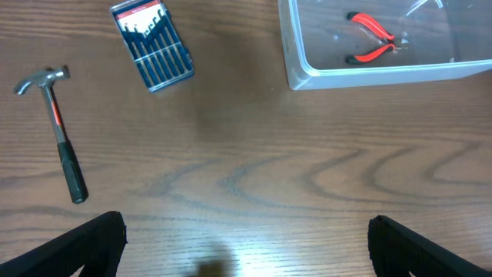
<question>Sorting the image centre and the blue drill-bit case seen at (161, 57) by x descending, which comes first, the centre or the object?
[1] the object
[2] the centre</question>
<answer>2</answer>
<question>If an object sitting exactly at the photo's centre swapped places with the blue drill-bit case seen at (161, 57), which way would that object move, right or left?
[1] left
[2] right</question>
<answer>1</answer>
